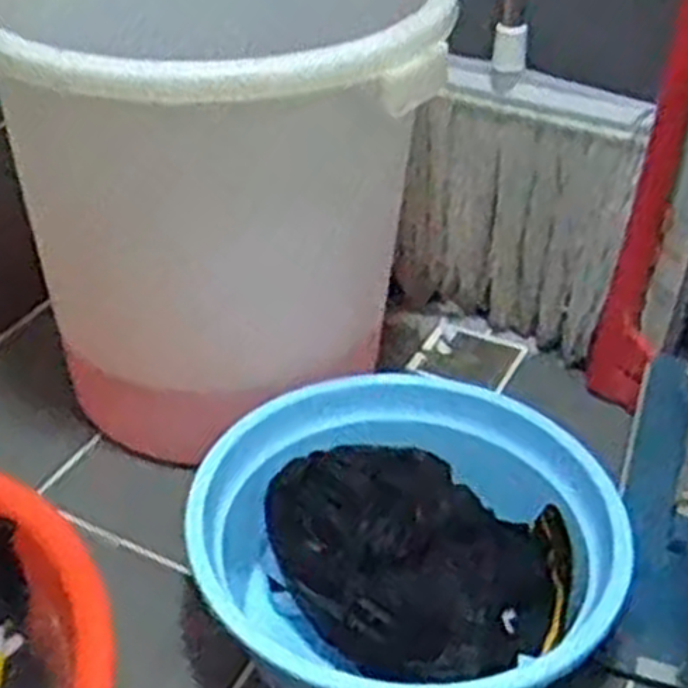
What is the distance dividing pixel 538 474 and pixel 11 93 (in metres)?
0.62

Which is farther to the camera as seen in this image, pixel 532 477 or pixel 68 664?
pixel 532 477

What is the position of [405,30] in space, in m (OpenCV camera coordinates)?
(0.055, -0.276, 0.957)

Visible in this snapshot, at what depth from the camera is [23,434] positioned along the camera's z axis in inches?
53.06

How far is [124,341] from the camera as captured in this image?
114.6cm

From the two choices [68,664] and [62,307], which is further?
[62,307]

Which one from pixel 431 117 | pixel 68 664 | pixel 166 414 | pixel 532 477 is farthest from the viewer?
pixel 431 117

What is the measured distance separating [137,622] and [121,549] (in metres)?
0.07

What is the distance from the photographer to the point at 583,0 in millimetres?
1174

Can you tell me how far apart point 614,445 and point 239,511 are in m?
0.55

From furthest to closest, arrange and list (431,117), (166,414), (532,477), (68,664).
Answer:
(431,117)
(166,414)
(532,477)
(68,664)

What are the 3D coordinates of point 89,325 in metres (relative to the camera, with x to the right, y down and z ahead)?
(-0.269, -0.019, 1.151)

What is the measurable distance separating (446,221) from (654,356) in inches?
12.55

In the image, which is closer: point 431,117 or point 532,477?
point 532,477

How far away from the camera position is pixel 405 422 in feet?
3.64

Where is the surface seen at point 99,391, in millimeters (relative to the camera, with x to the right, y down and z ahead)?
(-274, 53, 1222)

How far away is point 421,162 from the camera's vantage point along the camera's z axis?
1.41 m

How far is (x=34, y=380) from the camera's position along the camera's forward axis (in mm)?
1360

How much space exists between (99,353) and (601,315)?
595 mm

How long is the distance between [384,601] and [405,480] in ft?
0.37

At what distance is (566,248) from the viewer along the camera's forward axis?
134.0 centimetres

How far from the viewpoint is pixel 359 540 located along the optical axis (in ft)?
3.31

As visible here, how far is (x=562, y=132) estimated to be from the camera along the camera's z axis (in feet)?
4.11
